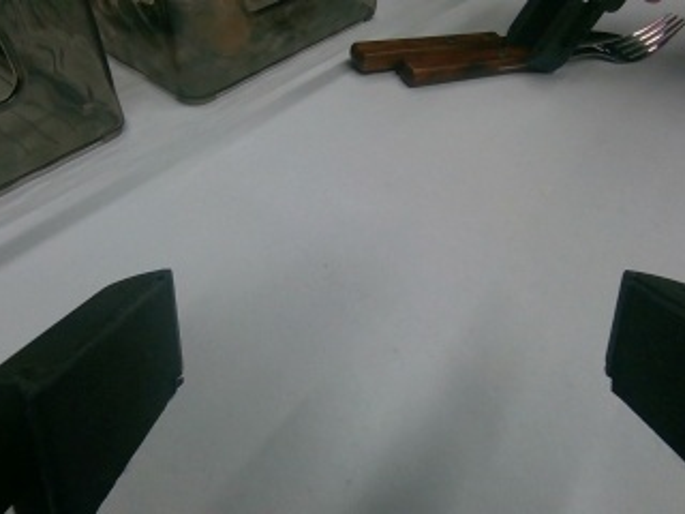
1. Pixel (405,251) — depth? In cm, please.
17.6 cm
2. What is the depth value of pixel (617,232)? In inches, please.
7.6 in
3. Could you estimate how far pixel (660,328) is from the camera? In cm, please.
7.5 cm
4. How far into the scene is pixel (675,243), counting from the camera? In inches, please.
7.6 in
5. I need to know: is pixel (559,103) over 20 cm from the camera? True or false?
true
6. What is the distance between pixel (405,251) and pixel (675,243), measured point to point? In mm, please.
119 mm
